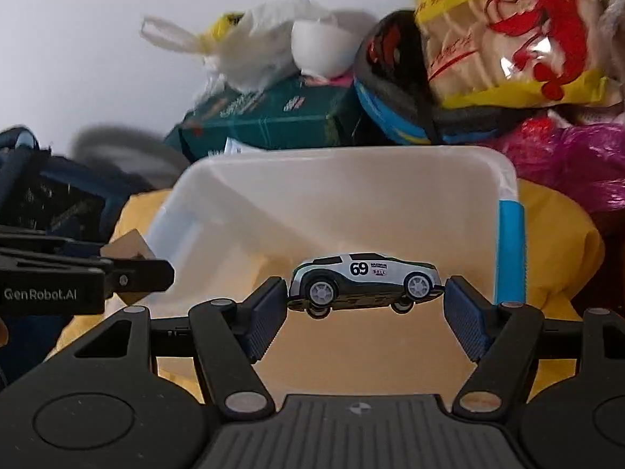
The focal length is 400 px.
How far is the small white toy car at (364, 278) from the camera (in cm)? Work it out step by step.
Physical size ≈ 1.9 cm
Opposite edges: (363, 253), (366, 307)
Size in the image = √((366 − 363)² + (307 − 253)²) = 54 px
Depth = focal length × physical size / size in the image = 400 × 1.9 / 54 = 14.1 cm
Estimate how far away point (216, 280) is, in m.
0.343
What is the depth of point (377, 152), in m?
0.283
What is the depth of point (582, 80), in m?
0.315
